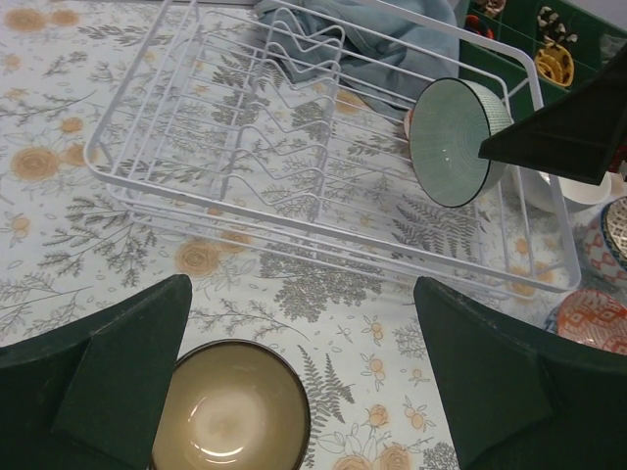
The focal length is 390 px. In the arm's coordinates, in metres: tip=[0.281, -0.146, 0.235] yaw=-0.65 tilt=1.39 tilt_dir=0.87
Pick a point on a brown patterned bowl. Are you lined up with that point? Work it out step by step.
Brown patterned bowl: pixel (236, 410)
Going straight down, the gripper lands at: (244, 365)
Offset right in the picture ≈ 0.002 m
Offset up in the picture ≈ -0.029 m
Picture right, in the arm's axes = (cos(yaw), sin(yaw)) = (cos(-0.65), sin(-0.65)) = (0.796, -0.605)
Picture up, in the arm's axes = (-sin(yaw), cos(yaw)) = (0.605, 0.796)
Move = offset right × picture right + offset up × picture up = 0.002 × (0.796, -0.605) + (-0.029) × (0.605, 0.796) = (-0.016, -0.024) m
Target = tip + move = (0.281, -0.146) + (-0.016, -0.024) = (0.265, -0.170) m
Length of the move = √((-0.016)² + (-0.024)²) = 0.029 m
Lined up (within 0.02 m)? 0.029 ≥ 0.02, so no
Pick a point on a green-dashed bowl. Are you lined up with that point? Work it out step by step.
Green-dashed bowl: pixel (458, 113)
Going straight down, the gripper lands at: (244, 365)
Offset right in the picture ≈ 0.160 m
Offset up in the picture ≈ 0.209 m
Picture right, in the arm's axes = (cos(yaw), sin(yaw)) = (cos(-0.65), sin(-0.65)) = (0.796, -0.605)
Picture up, in the arm's axes = (-sin(yaw), cos(yaw)) = (0.605, 0.796)
Move = offset right × picture right + offset up × picture up = 0.160 × (0.796, -0.605) + 0.209 × (0.605, 0.796) = (0.254, 0.070) m
Target = tip + move = (0.281, -0.146) + (0.254, 0.070) = (0.535, -0.076) m
Length of the move = √(0.254² + 0.070²) = 0.263 m
Lined up (within 0.02 m)? 0.263 ≥ 0.02, so no
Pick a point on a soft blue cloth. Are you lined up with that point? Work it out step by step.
Soft blue cloth: pixel (370, 46)
Going straight down, the gripper lands at: (244, 365)
Offset right in the picture ≈ 0.127 m
Offset up in the picture ≈ 0.399 m
Picture right, in the arm's axes = (cos(yaw), sin(yaw)) = (cos(-0.65), sin(-0.65)) = (0.796, -0.605)
Picture up, in the arm's axes = (-sin(yaw), cos(yaw)) = (0.605, 0.796)
Move = offset right × picture right + offset up × picture up = 0.127 × (0.796, -0.605) + 0.399 × (0.605, 0.796) = (0.342, 0.241) m
Target = tip + move = (0.281, -0.146) + (0.342, 0.241) = (0.623, 0.095) m
Length of the move = √(0.342² + 0.241²) = 0.418 m
Lined up (within 0.02 m)? 0.418 ≥ 0.02, so no
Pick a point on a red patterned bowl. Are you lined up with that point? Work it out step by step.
Red patterned bowl: pixel (591, 318)
Going straight down, the gripper lands at: (244, 365)
Offset right in the picture ≈ 0.372 m
Offset up in the picture ≈ 0.068 m
Picture right, in the arm's axes = (cos(yaw), sin(yaw)) = (cos(-0.65), sin(-0.65)) = (0.796, -0.605)
Picture up, in the arm's axes = (-sin(yaw), cos(yaw)) = (0.605, 0.796)
Move = offset right × picture right + offset up × picture up = 0.372 × (0.796, -0.605) + 0.068 × (0.605, 0.796) = (0.337, -0.171) m
Target = tip + move = (0.281, -0.146) + (0.337, -0.171) = (0.618, -0.317) m
Length of the move = √(0.337² + (-0.171)²) = 0.378 m
Lined up (within 0.02 m)? 0.378 ≥ 0.02, so no
